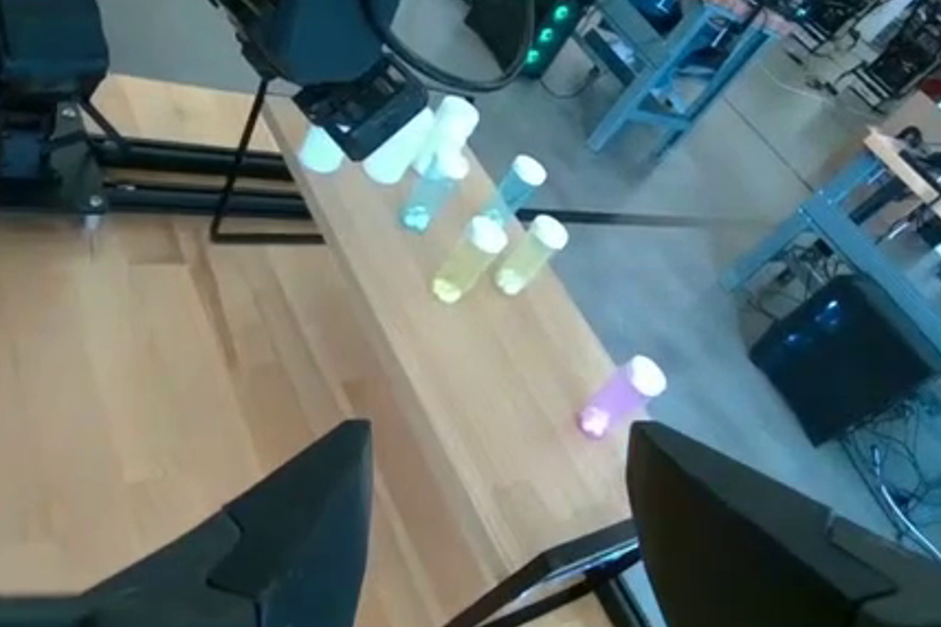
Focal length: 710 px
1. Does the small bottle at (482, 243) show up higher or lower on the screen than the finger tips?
In the 2D image, the small bottle at (482, 243) appears higher than the finger tips.
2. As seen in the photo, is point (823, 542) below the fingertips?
Yes.
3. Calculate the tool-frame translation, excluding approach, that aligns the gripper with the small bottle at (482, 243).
Go 1.1 in right and 1.7 in down.
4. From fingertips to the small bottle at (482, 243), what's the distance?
13.9 in away.
